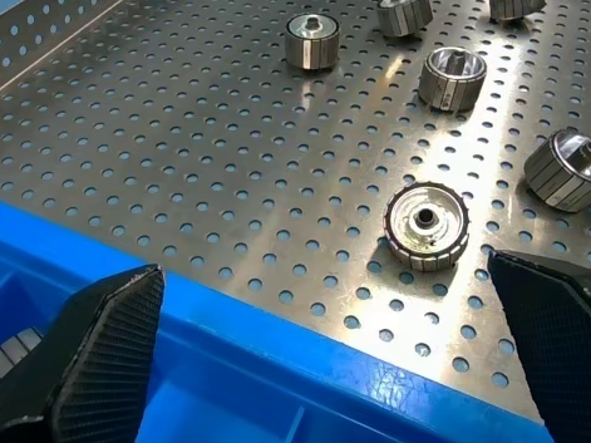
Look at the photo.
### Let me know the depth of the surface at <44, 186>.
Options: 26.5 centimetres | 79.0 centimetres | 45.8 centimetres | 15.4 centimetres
26.5 centimetres

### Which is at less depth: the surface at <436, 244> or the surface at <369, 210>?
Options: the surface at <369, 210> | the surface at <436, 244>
the surface at <436, 244>

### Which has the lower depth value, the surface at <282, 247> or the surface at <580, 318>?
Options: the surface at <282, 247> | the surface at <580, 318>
the surface at <580, 318>

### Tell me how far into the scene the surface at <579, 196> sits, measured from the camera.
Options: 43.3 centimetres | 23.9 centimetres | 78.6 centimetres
23.9 centimetres

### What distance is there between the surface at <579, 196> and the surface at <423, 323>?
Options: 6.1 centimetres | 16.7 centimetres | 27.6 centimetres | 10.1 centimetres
10.1 centimetres

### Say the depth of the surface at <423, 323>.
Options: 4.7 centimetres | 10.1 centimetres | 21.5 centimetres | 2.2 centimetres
21.5 centimetres

